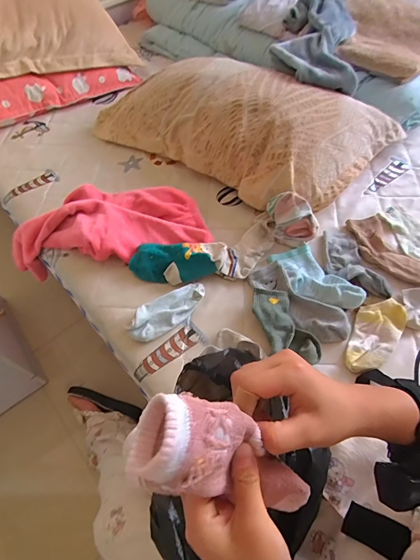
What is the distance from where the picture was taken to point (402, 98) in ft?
2.855

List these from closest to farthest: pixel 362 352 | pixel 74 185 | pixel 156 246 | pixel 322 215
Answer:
pixel 362 352 → pixel 156 246 → pixel 322 215 → pixel 74 185

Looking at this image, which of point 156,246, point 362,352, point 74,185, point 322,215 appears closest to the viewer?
point 362,352

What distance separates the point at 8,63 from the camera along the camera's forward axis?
953 millimetres

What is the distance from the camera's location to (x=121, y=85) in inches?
42.61

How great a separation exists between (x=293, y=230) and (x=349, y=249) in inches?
4.91

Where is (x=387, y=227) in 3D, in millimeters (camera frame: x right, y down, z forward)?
(398, -118, 745)

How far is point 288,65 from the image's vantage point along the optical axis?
85.9 centimetres

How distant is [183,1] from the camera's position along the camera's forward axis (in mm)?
1149

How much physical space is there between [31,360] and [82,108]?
2.612 feet

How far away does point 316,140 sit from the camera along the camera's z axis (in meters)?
0.731

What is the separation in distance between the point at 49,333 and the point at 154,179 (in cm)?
96.7

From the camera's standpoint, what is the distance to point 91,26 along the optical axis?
1.014 m

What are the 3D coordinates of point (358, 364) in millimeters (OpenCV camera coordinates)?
(258, 146, 576)

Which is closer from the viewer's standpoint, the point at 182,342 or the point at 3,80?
the point at 182,342

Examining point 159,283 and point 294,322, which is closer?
point 294,322

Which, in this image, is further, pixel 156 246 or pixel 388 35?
pixel 388 35

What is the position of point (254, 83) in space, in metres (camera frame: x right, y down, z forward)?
(0.108, -0.470, 0.797)

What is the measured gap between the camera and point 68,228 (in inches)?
28.54

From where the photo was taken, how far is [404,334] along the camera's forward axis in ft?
2.022

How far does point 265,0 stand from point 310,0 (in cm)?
15.1

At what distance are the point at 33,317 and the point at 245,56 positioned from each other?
4.328 feet

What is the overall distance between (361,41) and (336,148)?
16.72 inches
